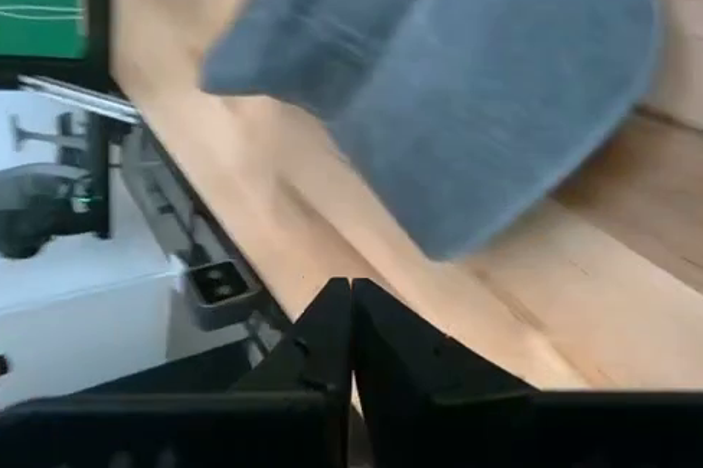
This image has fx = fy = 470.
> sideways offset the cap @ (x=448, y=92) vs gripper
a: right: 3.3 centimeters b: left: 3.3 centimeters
a
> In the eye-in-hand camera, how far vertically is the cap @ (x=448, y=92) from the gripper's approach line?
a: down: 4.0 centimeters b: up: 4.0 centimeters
b
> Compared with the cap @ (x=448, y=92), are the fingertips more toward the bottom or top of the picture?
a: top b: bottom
b
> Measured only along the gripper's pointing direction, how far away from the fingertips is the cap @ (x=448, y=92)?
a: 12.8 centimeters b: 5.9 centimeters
b
